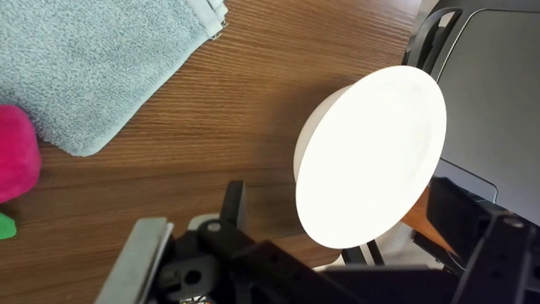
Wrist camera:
1. Judging from the image, how far is the bowl at pixel 372,158 from the spot at pixel 493,302?
35.1 cm.
2. If I'm looking through this camera, how far away is the bowl at pixel 372,158?
41.3 cm.
3. Estimate, in the real 3D scene, the distance from the spot at pixel 498,35 to the spot at pixel 334,253.
62.9 cm.
4. In this photo, does the spot at pixel 331,214 lie less than 20 cm from the point the shot was taken from? (Y/N)
N.
